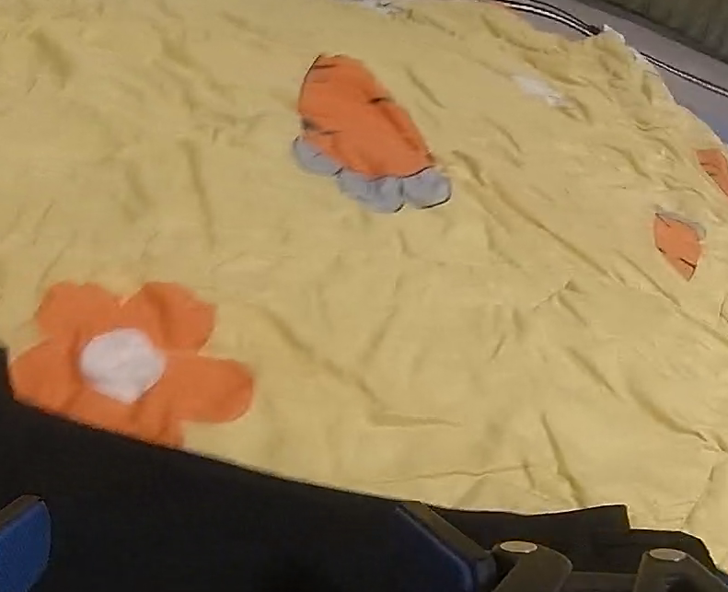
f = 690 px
Operator: Is it the point at (662, 138) or the point at (572, 468) that's farther from the camera?
Robot: the point at (662, 138)
Operator: I want to know how far the point at (337, 462) is from the camera. Use inches.
Robot: 9.7 inches
Operator: Figure out the depth difference between the point at (70, 11) and the closer point at (444, 330)
Use inches.
Robot: 5.9 inches
Operator: closest to cam between the point at (94, 274) and the point at (453, 317)?
Robot: the point at (94, 274)
